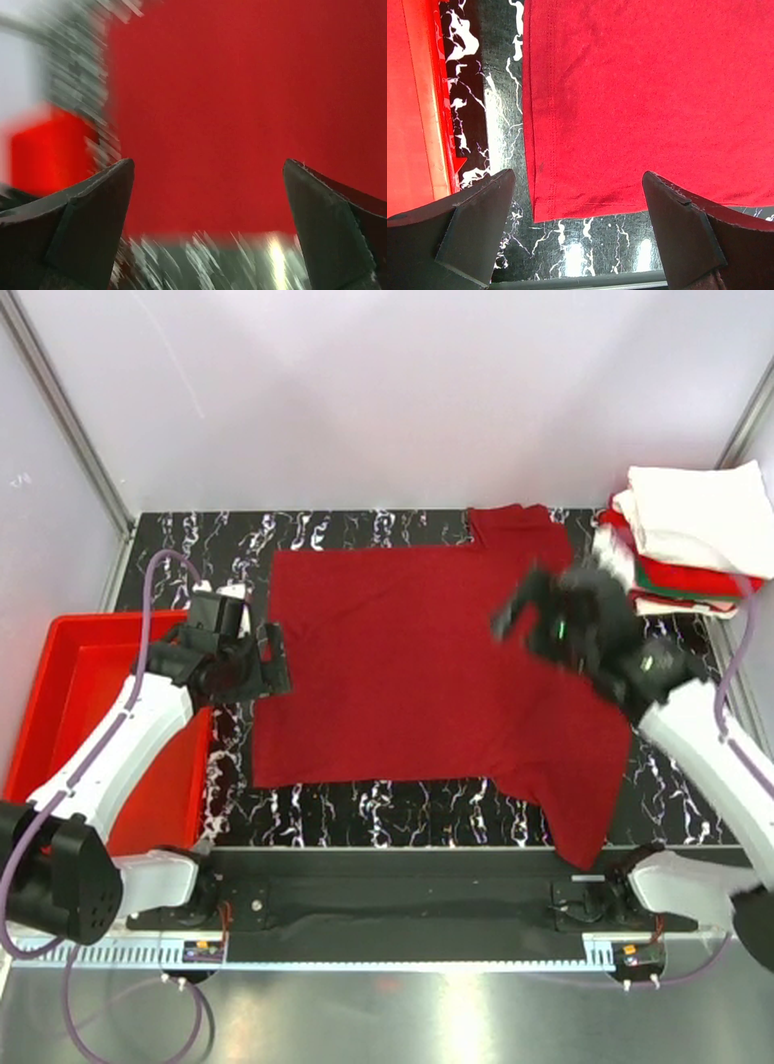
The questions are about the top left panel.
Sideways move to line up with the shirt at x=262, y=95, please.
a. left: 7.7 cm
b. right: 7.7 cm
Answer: b. right: 7.7 cm
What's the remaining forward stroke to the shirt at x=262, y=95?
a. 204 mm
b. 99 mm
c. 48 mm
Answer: a. 204 mm
